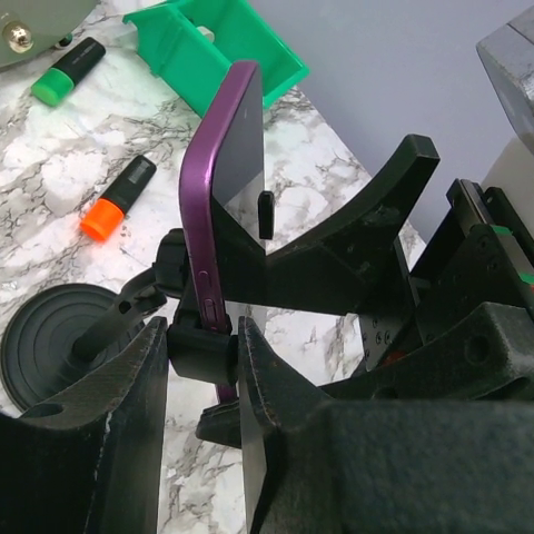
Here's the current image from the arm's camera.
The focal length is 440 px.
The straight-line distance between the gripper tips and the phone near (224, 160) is 0.058 meters.
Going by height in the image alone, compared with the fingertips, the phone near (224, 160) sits higher.
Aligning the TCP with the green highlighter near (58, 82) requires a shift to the left.
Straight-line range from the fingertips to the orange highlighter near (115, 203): 0.266 meters.
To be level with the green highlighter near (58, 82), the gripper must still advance 0.315 meters.
